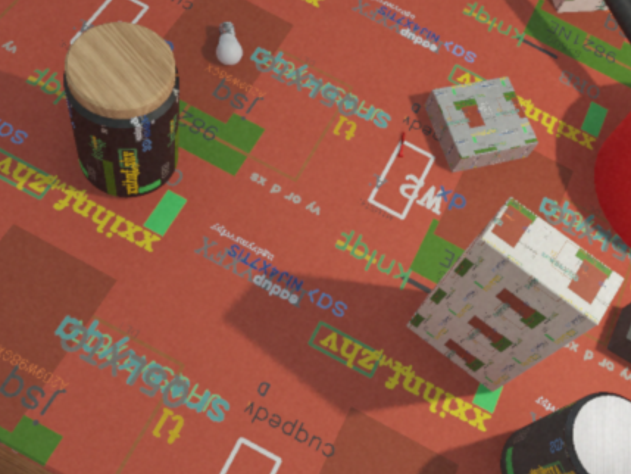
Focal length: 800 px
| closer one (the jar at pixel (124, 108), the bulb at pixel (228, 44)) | jar |
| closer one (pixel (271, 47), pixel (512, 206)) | pixel (512, 206) |
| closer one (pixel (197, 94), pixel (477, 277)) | pixel (477, 277) |
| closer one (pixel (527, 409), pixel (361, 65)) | pixel (527, 409) |
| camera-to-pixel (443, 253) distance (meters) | 0.68 |
